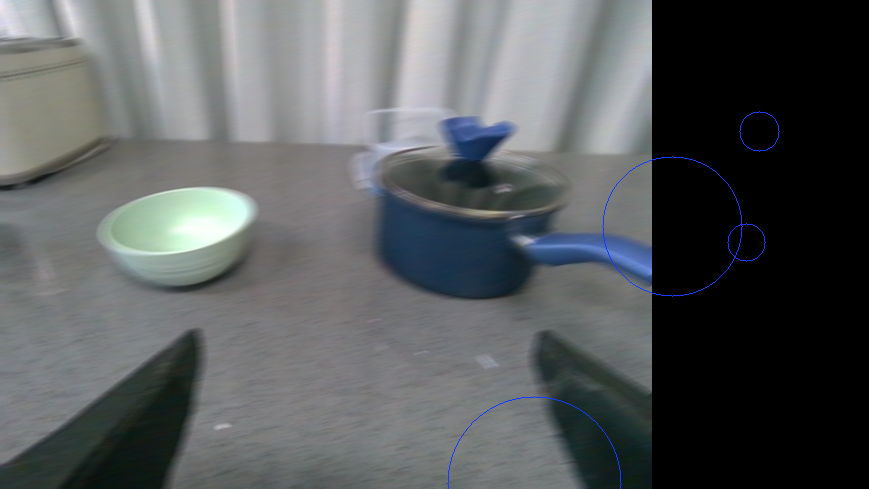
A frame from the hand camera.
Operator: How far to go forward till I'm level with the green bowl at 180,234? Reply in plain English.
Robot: 12.4 inches in the pointing direction.
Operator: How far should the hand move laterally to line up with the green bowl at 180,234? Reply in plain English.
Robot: Probably 6.6 inches left.
